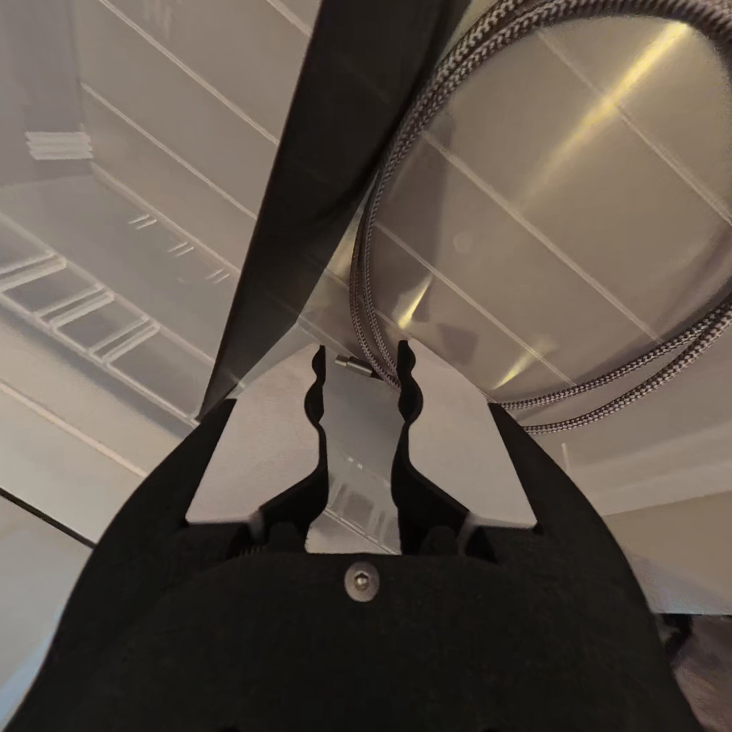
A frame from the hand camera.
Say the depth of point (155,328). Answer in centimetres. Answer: 13.8
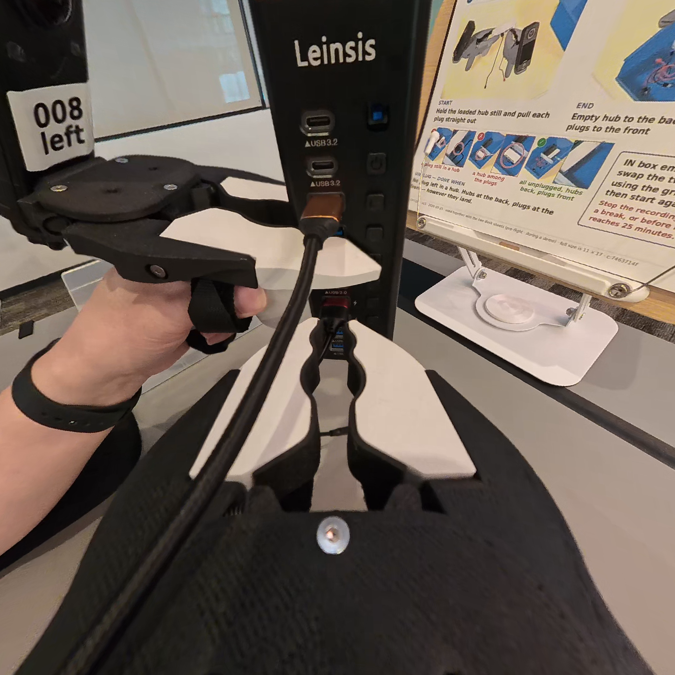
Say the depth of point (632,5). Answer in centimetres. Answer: 19.3
